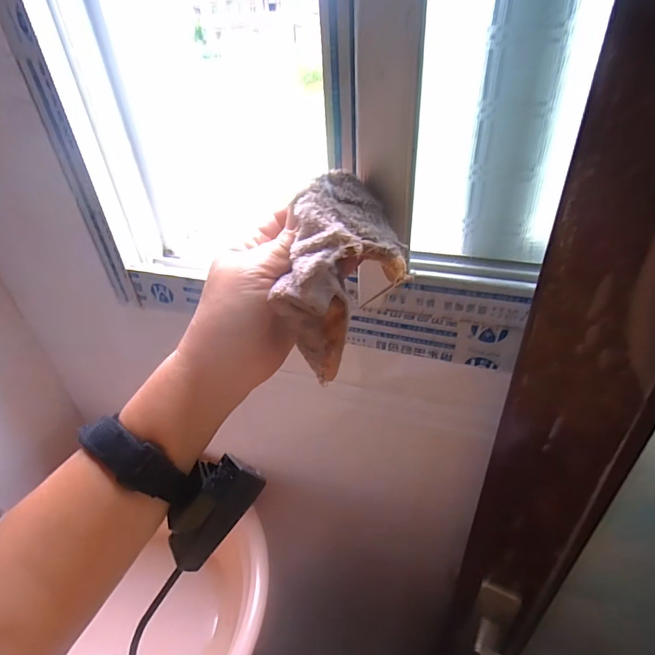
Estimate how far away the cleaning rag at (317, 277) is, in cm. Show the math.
Endpoints: (342, 170), (321, 384)
Real span ≈ 14.5 cm
Span in the image = sqrt((342 - 321)^2 + (384 - 170)^2) = 215 px
Focal length ≈ 430 px
Distance from the camera = focal length * real span / span in the image = 430 * 14.5 / 215 = 29.0 cm
